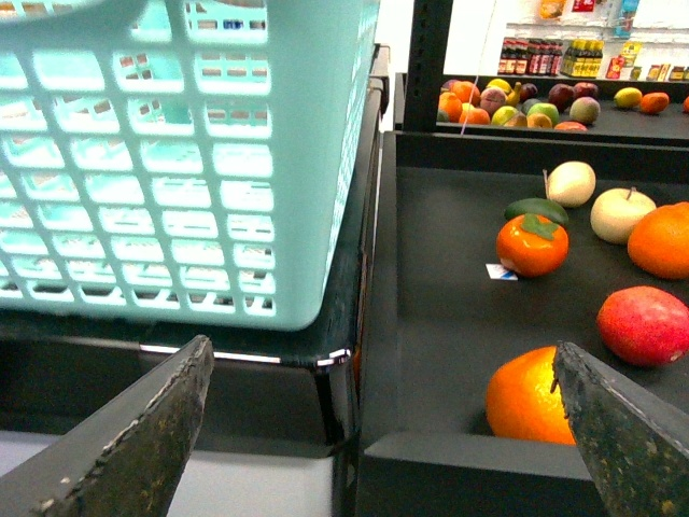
Seen from the camera, the spot at pixel (649, 394) lies at a depth of 8 centimeters.
Taking depth into account, the spot at pixel (99, 249) and the spot at pixel (129, 313) are 4 centimeters apart.
Of the spot at pixel (69, 452) and the spot at pixel (129, 313), the lower depth value goes to the spot at pixel (69, 452).
The distance from the camera to the spot at pixel (194, 144) is 16 centimeters.
From the lens, the spot at pixel (99, 249) is about 19 centimeters away.
